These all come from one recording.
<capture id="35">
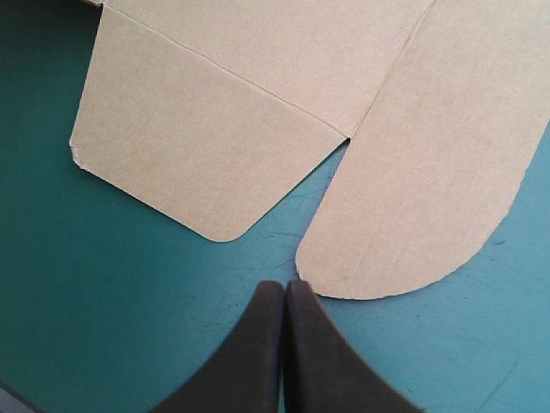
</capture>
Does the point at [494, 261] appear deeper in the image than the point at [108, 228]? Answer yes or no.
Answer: No
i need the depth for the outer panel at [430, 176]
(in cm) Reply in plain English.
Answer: The range from the camera to the outer panel at [430, 176] is 23.9 centimetres.
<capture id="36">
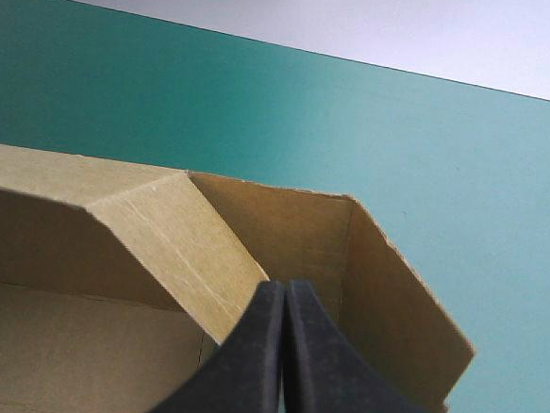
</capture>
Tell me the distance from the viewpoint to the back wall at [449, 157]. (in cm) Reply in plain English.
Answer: Measured from the camera, the back wall at [449, 157] is 53.5 centimetres away.
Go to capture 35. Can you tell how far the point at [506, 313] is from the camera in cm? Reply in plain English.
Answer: From the look of it, the point at [506, 313] is 22.9 centimetres from the camera.
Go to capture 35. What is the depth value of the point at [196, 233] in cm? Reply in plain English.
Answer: Looking through the camera, the point at [196, 233] is about 26.5 centimetres away.
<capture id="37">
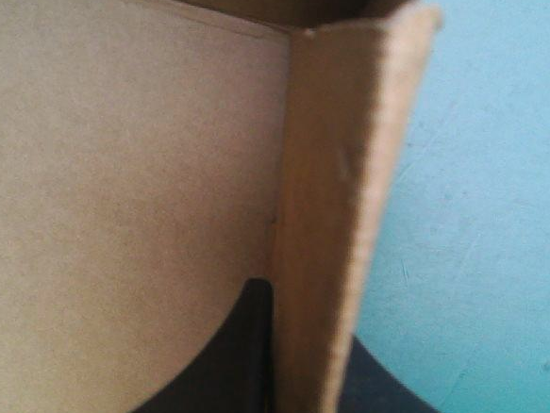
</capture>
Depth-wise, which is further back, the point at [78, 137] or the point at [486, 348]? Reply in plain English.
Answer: Of the point at [78, 137] and the point at [486, 348], the more remote from the camera is the point at [486, 348].
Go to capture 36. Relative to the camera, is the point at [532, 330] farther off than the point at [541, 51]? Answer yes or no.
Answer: No
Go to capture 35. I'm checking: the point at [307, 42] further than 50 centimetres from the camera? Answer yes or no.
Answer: No
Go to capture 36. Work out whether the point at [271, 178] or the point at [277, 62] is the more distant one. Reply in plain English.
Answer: As for the point at [271, 178] and the point at [277, 62], the farther away is the point at [277, 62].
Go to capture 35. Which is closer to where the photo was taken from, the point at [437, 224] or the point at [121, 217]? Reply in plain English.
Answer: Weighing the point at [437, 224] against the point at [121, 217] for camera distance, the nearer is the point at [437, 224].
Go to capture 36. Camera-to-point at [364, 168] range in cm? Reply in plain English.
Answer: The distance from the camera to the point at [364, 168] is 52.9 centimetres.
